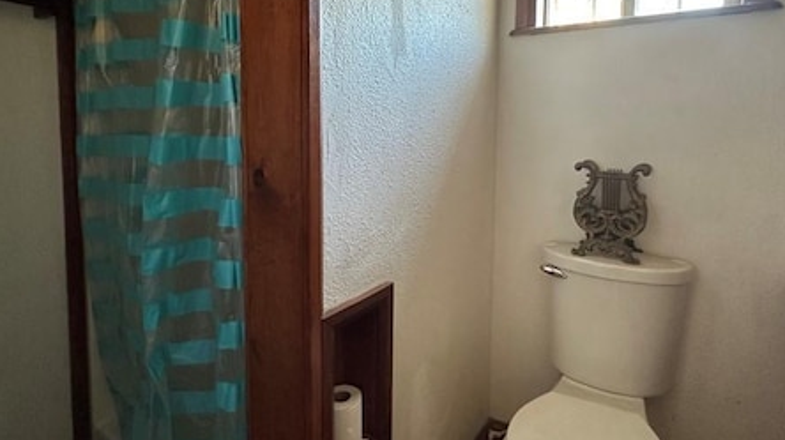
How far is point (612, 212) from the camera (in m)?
1.396
